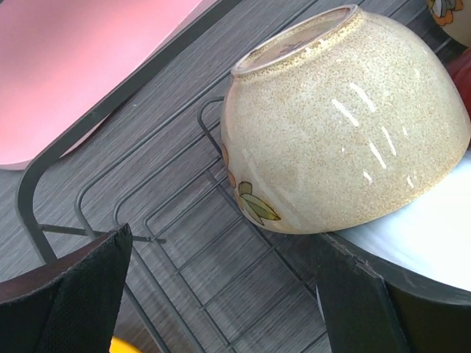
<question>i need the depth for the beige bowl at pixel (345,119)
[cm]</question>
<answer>The distance from the camera to the beige bowl at pixel (345,119) is 11.5 cm.</answer>
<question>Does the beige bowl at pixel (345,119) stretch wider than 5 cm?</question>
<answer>Yes</answer>
